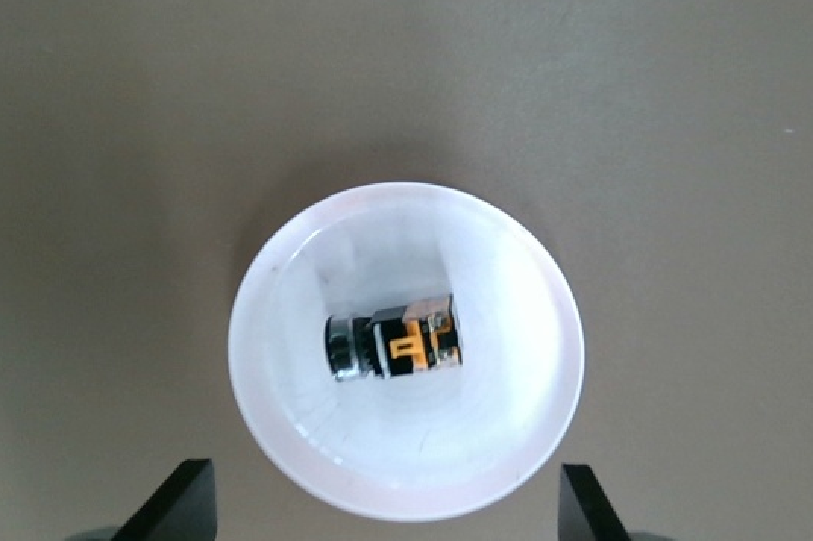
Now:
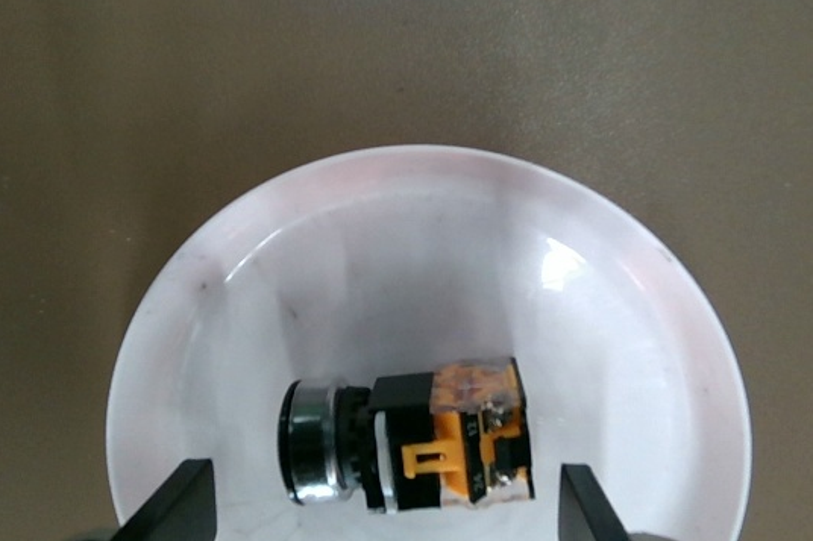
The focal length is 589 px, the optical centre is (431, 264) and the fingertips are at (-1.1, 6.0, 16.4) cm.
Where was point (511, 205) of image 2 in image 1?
[443, 209]
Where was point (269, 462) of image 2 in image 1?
[318, 368]
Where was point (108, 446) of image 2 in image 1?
[230, 367]
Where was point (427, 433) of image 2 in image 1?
[402, 333]
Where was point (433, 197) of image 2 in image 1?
[398, 208]
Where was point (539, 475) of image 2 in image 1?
[465, 354]
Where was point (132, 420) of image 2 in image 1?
[242, 348]
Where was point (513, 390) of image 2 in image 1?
[447, 308]
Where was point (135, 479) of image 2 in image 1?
[246, 383]
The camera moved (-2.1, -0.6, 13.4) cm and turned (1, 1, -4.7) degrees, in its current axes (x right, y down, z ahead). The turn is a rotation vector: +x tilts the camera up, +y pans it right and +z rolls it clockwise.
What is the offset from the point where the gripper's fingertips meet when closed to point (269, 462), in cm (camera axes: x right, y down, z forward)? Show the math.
In image 1: (318, 368)
Lens distortion: small
Without the rotation = (318, 368) rotated by (-1, -1, 4.7) degrees = (298, 369)
Disparity in y = 369 - 462 = -93 px
Pixels from centre = 369 - 264 = 105 px
Depth = (focal length * move down - pixels from centre * move ahead) / disparity = (589 * (-0.6) - 105 * 13.4) / (-93) = (-353.4 - 1407) / (-93) = -1760.4 / (-93) = 18.9 cm
Right of the camera = (x - centre x) * depth / focal length = (269 - 431) * 18.9 / 589 = -5.2 cm
Down from the camera = (y - centre y) * depth / focal length = (462 - 264) * 18.9 / 589 = 6.4 cm
From the fingertips = (right, down, depth) - fingertips = (-5.2, 6.4, 18.9) - (-1.1, 6.0, 16.4) = (-4.1, 0.4, 2.5) cm
Would closing now pinch that exact spot? no
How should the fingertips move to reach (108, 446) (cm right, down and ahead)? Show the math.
In image 1: (230, 367)
Lens distortion: small
Without the rotation = (230, 367) rotated by (-1, -1, 4.7) degrees = (210, 361)
Disparity in x = 210 - 108 = 102 px
Pixels from centre = 210 - 431 = -221 px
Depth = (focal length * move right - pixels from centre * move ahead) / disparity = (589 * (-2.1) - (-221) * 13.4) / 102 = (-1236.9 - (-2961.4)) / 102 = 1724.5 / 102 = 16.9 cm
Right of the camera ≈ -9.4 cm
Down from the camera ≈ 5.3 cm
From the fingertips = (right, down, depth) - fingertips = (-9.4, 5.3, 16.9) - (-1.1, 6.0, 16.4) = (-8.3, -0.7, 0.5) cm
Would closing now pinch that exact spot? no
